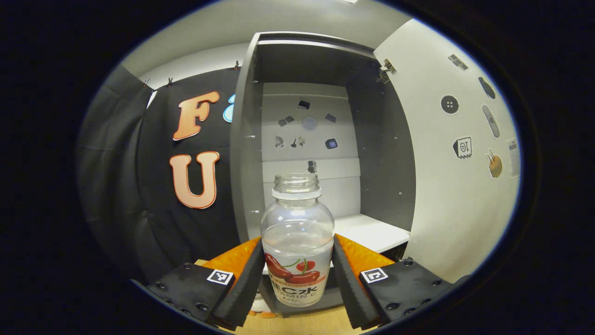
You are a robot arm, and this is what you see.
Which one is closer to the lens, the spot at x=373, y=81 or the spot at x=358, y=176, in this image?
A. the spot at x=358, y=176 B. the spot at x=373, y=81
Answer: B.
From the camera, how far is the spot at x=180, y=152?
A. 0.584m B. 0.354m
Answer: A.
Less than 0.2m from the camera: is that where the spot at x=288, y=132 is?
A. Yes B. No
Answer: B.
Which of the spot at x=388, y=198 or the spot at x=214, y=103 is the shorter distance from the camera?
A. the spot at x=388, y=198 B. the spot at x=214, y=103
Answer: A.
